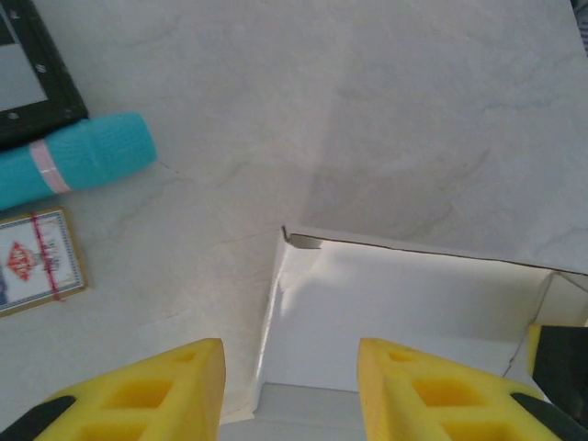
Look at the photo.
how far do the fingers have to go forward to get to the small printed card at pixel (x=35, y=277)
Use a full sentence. The remaining forward travel before the fingers are even with the small printed card at pixel (x=35, y=277) is 11.7 cm.
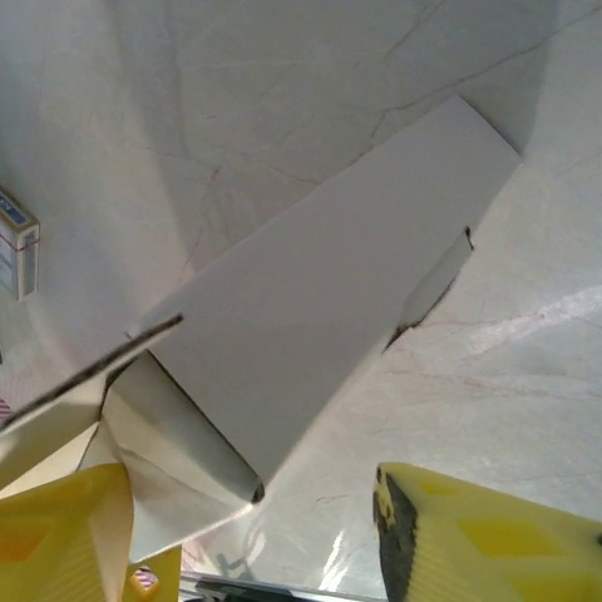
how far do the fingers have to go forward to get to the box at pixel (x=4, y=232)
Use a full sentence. The remaining forward travel before the fingers are even with the box at pixel (x=4, y=232) is 26.1 cm.
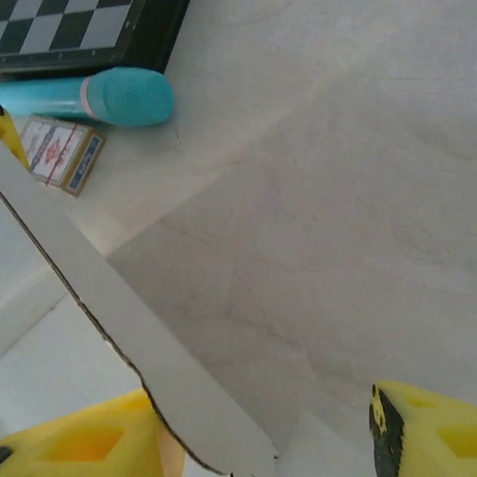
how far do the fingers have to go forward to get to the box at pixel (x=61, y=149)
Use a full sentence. The remaining forward travel before the fingers are even with the box at pixel (x=61, y=149) is 27.8 cm.
